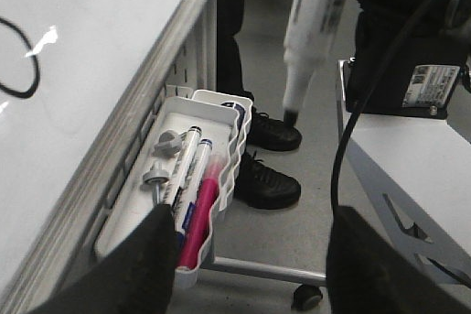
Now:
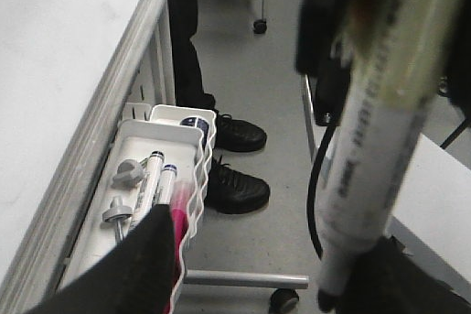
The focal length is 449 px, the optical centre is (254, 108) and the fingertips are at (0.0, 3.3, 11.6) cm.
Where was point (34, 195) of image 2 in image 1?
[92, 129]
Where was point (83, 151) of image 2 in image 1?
[134, 102]
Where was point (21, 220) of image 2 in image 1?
[79, 148]
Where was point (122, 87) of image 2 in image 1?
[170, 53]
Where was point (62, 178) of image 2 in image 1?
[115, 120]
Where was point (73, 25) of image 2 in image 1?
out of view
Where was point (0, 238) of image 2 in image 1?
[61, 160]
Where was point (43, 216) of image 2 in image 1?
[97, 149]
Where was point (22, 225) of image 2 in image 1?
[80, 153]
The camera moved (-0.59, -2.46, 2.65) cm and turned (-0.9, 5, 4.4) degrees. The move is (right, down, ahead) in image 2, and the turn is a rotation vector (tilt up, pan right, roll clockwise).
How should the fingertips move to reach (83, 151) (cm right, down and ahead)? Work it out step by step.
In image 1: (134, 102)
Lens distortion: small
With the camera's turn undone = (134, 102) rotated by (0.9, -5, -4.4) degrees = (91, 106)
Disparity in y = 106 - 151 = -45 px
Pixels from centre = 106 - 108 = -2 px
Depth = (focal length * move down - pixels from centre * move ahead) / disparity = (449 * (-2.46) - (-2) * 2.65) / (-45) = (-1104.54 - (-5.3)) / (-45) = -1099.24 / (-45) = 24.4 cm
Right of the camera = (x - centre x) * depth / focal length = (83 - 254) * 24.4 / 449 = -9.3 cm
Down from the camera = (y - centre y) * depth / focal length = (151 - 108) * 24.4 / 449 = 2.3 cm
From the fingertips = (right, down, depth) - fingertips = (-9.3, 2.3, 24.4) - (0.0, 3.3, 11.6) = (-9.3, -1.0, 12.8) cm
Is that point where the fingertips would close? no
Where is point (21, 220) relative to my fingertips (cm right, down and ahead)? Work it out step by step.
In image 1: (79, 148)
Lens distortion: small
With the camera's turn undone = (79, 148) rotated by (0.9, -5, -4.4) degrees = (36, 158)
Disparity in y = 158 - 220 = -62 px
Pixels from centre = 158 - 108 = 50 px
Depth = (focal length * move down - pixels from centre * move ahead) / disparity = (449 * (-2.46) - 50 * 2.65) / (-62) = (-1104.54 - 132.5) / (-62) = -1237.04 / (-62) = 20.0 cm
Right of the camera: about -10.2 cm
Down from the camera: about 4.9 cm
From the fingertips = (right, down, depth) - fingertips = (-10.2, 4.9, 20.0) - (0.0, 3.3, 11.6) = (-10.2, 1.6, 8.4) cm
Is that point where the fingertips would close? no
